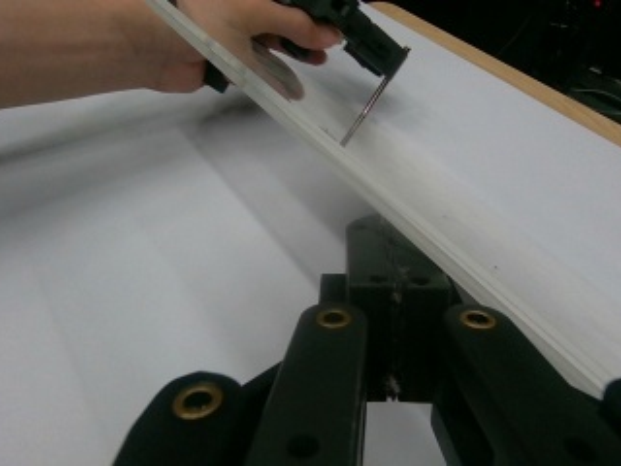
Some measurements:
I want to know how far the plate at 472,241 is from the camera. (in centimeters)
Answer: 27.9cm.
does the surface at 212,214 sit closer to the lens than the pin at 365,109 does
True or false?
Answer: True.
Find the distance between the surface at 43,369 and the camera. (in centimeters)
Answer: 20.6cm.
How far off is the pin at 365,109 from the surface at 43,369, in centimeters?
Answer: 29.8cm.
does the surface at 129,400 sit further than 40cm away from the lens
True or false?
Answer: False.
